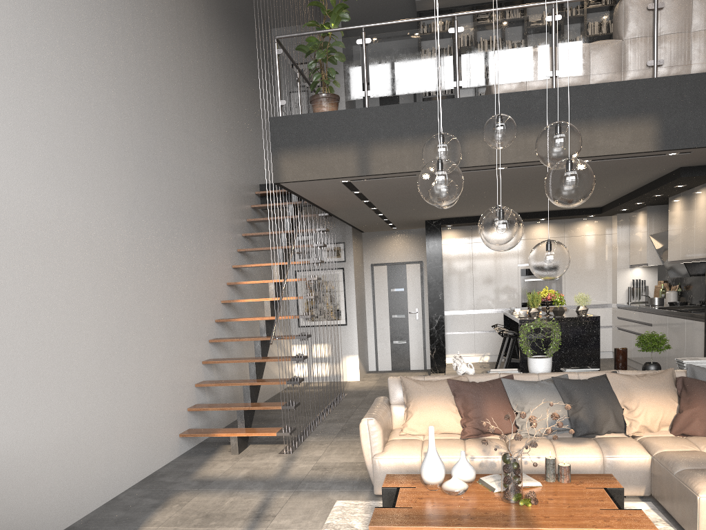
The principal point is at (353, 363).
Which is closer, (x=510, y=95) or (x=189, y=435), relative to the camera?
(x=510, y=95)

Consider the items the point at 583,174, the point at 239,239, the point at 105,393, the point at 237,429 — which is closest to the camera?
the point at 583,174

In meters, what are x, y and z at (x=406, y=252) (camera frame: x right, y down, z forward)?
(1.00, -2.08, 11.33)

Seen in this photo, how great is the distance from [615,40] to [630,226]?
184 inches

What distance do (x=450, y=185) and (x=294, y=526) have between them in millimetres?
2502

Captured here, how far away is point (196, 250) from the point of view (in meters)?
6.81

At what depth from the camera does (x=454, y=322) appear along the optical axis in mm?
10301

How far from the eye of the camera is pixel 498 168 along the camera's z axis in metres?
5.61

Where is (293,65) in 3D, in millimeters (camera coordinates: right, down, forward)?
(-557, -2783, 5638)

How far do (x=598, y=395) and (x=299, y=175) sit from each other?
3.29m

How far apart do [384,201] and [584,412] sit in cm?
386

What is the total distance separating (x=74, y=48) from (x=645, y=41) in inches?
184

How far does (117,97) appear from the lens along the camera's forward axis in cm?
527

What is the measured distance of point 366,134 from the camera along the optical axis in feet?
18.2

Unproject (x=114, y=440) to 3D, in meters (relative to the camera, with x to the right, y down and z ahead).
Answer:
(-2.00, 0.65, 5.04)

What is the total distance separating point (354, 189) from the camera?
21.0ft

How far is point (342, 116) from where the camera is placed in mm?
5549

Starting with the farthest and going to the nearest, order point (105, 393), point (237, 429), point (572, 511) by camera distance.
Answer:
1. point (237, 429)
2. point (105, 393)
3. point (572, 511)

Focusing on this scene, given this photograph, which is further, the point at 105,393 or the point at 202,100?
the point at 202,100

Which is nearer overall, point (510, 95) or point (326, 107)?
point (510, 95)

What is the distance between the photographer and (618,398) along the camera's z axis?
481 cm

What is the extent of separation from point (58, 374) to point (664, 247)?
24.8 ft

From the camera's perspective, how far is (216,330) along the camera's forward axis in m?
7.28
